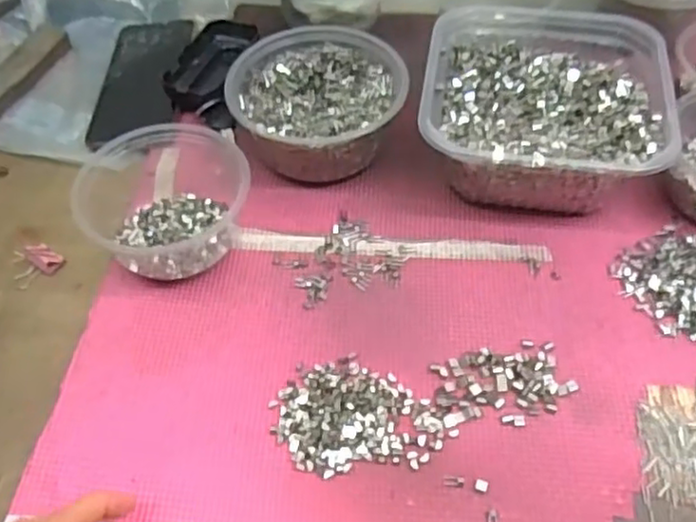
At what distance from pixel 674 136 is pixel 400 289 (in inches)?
8.13

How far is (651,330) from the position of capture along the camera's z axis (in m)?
0.451

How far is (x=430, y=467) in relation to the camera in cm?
40.0

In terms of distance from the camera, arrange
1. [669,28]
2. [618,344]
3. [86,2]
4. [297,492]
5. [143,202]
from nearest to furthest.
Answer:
[297,492]
[618,344]
[143,202]
[669,28]
[86,2]

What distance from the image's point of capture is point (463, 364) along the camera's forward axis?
1.440 feet

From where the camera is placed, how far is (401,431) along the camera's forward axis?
411mm

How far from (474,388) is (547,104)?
24.0cm

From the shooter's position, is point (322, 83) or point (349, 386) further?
point (322, 83)

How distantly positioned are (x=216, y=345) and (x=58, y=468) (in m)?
0.117

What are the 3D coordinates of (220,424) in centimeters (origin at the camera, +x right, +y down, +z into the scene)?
(-7.8, 10.0, 42.1)

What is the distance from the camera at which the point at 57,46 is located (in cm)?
65.7

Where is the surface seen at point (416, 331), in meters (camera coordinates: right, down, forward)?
(0.045, 0.047, 0.457)

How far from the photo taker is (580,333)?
452mm

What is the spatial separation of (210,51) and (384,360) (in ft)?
1.135

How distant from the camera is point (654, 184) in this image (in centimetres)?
51.9

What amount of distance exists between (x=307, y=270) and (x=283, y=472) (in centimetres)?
14.6

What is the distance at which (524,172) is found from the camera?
0.466 meters

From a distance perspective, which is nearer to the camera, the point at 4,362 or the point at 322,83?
the point at 4,362

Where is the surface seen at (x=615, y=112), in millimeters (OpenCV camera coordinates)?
(196, -109, 505)

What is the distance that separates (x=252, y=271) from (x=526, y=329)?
19.2 cm

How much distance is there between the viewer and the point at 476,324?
46.0 cm

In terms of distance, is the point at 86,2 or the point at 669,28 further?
the point at 86,2

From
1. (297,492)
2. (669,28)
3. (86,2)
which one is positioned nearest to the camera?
(297,492)
